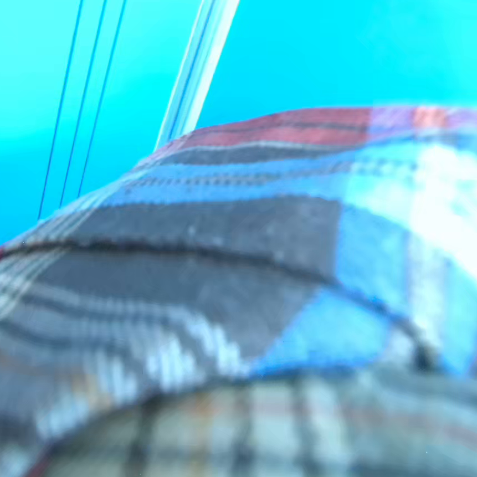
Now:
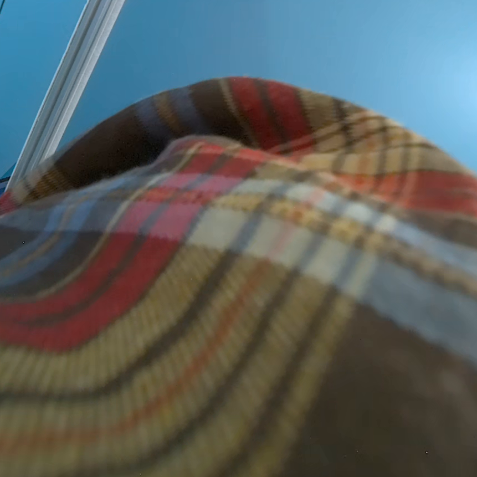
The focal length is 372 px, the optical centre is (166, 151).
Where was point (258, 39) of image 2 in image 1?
[409, 10]
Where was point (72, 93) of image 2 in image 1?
[191, 117]
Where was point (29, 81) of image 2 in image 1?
[148, 109]
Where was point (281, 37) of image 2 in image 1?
[443, 0]
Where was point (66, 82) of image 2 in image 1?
[183, 106]
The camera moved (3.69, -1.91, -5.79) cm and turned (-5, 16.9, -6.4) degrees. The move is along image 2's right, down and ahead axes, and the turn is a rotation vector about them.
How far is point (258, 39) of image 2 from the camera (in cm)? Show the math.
In image 1: (409, 10)
Lens distortion: small, but non-square pixels can throw off triangulation
Depth by eye ≈ 60.3 cm
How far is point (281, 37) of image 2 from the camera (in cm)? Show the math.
In image 1: (443, 0)
Lens distortion: small, but non-square pixels can throw off triangulation
Depth by eye ≈ 59.1 cm
